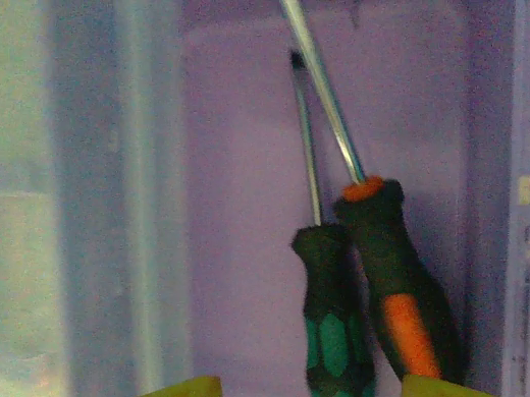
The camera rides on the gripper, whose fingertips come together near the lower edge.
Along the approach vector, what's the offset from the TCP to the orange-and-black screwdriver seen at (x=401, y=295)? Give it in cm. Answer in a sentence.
Looking down the gripper's axis, the fingertips are behind the orange-and-black screwdriver seen at (x=401, y=295) by 5.2 centimeters.

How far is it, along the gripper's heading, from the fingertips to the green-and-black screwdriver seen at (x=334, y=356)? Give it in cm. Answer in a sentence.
In the pointing direction, the distance still to close between the jaws and the green-and-black screwdriver seen at (x=334, y=356) is 5.7 centimeters.

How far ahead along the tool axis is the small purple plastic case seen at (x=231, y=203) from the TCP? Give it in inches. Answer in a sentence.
To be level with the small purple plastic case seen at (x=231, y=203), the gripper must still advance 4.8 inches.

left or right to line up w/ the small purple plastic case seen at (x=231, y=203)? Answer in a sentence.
The small purple plastic case seen at (x=231, y=203) lies to the gripper's left.

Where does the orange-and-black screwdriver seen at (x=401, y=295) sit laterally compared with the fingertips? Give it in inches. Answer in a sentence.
The lateral shift required before the jaws line up with the orange-and-black screwdriver seen at (x=401, y=295) is 1.3 inches right.

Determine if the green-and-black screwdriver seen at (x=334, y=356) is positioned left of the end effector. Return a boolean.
false

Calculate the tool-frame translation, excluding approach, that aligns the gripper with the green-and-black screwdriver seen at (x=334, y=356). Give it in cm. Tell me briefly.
Move 1.0 centimeters right and 3.9 centimeters down.

